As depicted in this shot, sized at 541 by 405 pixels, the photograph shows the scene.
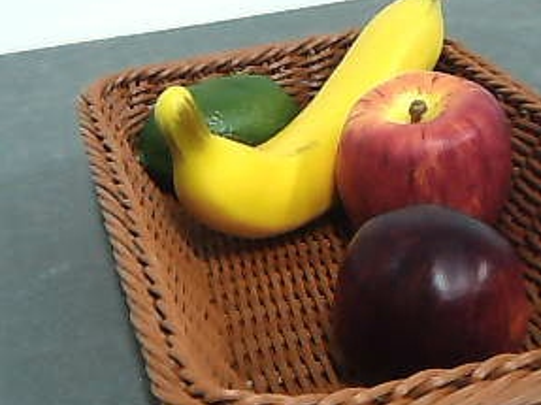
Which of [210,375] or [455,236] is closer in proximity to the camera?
[210,375]

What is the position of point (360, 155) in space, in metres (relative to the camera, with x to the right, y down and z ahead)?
(0.036, -0.019, 0.349)

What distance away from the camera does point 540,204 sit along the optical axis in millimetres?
359

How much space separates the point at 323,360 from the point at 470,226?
0.08 m

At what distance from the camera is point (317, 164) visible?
0.38 meters

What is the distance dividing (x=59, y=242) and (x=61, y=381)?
0.371ft

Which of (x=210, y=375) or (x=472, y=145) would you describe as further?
(x=472, y=145)

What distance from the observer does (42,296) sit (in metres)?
0.38

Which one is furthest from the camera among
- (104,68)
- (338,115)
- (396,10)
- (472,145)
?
(104,68)

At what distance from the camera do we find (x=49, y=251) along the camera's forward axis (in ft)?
1.36

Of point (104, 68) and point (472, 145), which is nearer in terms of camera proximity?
point (472, 145)

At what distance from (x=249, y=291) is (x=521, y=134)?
0.436 feet

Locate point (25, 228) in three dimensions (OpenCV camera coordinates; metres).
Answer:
(-0.127, 0.013, 0.437)

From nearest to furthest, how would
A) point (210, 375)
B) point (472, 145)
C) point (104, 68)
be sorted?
point (210, 375), point (472, 145), point (104, 68)

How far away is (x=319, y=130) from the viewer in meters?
0.39

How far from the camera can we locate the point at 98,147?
367 mm

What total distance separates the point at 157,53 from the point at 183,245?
0.34 metres

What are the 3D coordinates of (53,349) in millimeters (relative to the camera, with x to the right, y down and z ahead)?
(-89, 60, 343)

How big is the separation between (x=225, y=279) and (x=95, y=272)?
2.70 inches

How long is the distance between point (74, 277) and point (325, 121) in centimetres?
13.6

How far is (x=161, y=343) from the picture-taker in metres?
0.24

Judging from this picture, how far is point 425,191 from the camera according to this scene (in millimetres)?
333

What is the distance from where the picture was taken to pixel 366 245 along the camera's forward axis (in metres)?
0.29
